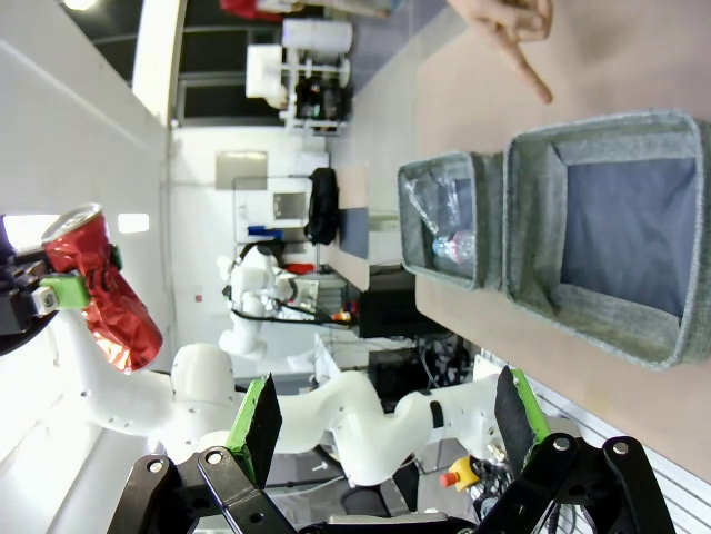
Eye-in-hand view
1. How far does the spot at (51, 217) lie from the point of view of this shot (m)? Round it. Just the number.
2.10
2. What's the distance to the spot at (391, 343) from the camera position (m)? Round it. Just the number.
3.27
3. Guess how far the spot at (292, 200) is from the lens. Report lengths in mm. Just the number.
5559
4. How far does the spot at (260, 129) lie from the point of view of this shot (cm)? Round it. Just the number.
537
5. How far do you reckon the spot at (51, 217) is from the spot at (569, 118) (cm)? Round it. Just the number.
277
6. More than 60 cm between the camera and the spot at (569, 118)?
No.
